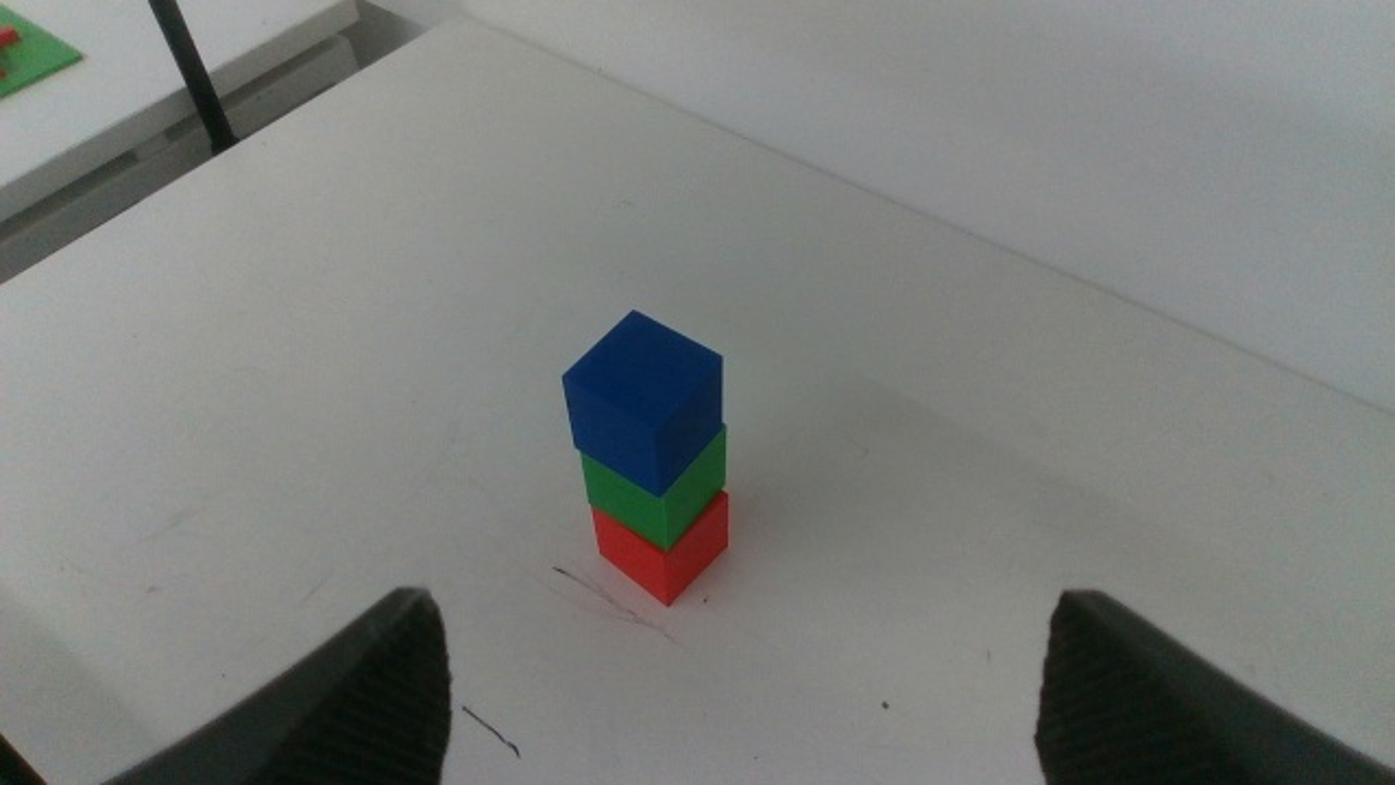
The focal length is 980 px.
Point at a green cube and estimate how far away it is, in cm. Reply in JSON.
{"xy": [657, 515], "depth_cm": 45.4}
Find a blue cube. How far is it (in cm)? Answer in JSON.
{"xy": [641, 389], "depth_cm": 41.6}
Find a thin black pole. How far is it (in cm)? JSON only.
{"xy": [177, 33], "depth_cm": 74.5}
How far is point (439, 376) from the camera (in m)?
0.61
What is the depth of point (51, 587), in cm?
52.0
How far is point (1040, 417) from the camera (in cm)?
59.0
